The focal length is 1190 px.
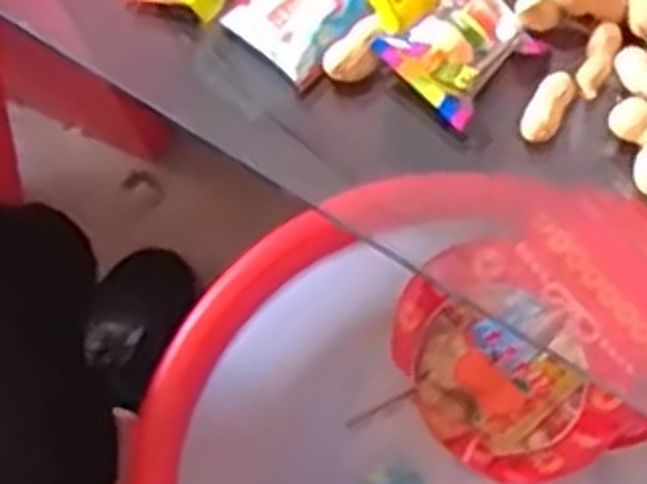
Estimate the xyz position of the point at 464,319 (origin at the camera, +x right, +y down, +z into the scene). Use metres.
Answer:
(0.089, 0.049, 0.743)

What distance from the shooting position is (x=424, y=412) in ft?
2.554

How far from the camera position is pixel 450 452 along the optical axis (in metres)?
0.769

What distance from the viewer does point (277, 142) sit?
0.915 metres

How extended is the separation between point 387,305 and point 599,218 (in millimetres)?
156

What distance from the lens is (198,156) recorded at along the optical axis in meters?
1.037

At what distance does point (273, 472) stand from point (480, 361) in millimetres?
152

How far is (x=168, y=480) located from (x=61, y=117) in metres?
0.463

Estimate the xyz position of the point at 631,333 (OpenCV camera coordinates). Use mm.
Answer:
(184, 54, 695)

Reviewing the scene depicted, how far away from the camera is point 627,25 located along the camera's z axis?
1.642ft

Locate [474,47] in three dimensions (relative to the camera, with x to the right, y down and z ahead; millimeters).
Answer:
(62, -79, 491)

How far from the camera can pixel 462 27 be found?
0.492 meters

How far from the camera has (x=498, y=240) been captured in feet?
2.388

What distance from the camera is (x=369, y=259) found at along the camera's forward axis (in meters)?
0.753

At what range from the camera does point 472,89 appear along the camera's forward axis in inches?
19.38
